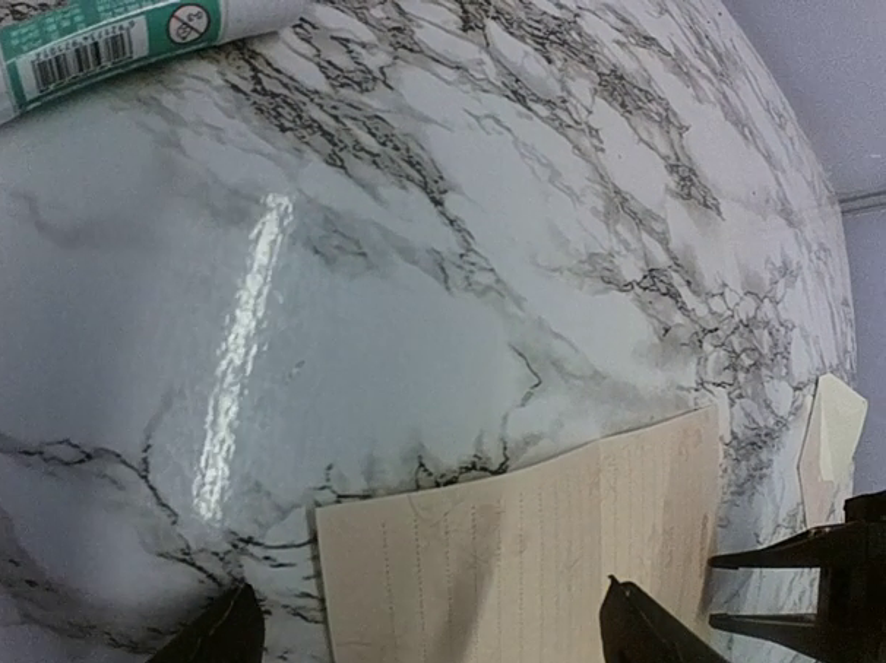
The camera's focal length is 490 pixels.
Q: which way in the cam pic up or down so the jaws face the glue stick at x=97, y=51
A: up
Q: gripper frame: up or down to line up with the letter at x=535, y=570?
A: down
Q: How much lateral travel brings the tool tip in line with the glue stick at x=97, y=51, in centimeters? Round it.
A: left by 7
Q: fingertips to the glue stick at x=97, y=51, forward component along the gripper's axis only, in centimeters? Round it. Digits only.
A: 3
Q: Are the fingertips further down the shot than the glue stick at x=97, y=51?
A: yes
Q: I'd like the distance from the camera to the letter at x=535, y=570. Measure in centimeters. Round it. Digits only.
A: 14
